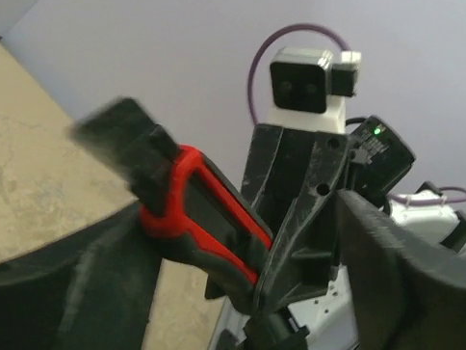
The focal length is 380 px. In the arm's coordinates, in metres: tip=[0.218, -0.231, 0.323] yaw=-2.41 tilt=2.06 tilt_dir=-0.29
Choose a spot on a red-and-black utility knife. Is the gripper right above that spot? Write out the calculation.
Red-and-black utility knife: at (196, 218)
Where the gripper would land: (240, 212)
Gap right in the image ≈ -0.013 m
Gap up in the image ≈ -0.026 m
Image right, in the arm's axes = (cos(yaw), sin(yaw)) = (cos(-2.41), sin(-2.41)) = (-0.744, -0.668)
Image up, in the arm's axes = (-sin(yaw), cos(yaw)) = (0.668, -0.744)
Move = gap right × image right + gap up × image up = -0.013 × (-0.744, -0.668) + (-0.026) × (0.668, -0.744) = (-0.008, 0.028) m
Goal = tip + move = (0.218, -0.231) + (-0.008, 0.028) = (0.210, -0.203) m
Length of the move = √((-0.008)² + 0.028²) = 0.029 m
Lined up (within 0.02 m)? 0.029 ≥ 0.02, so no
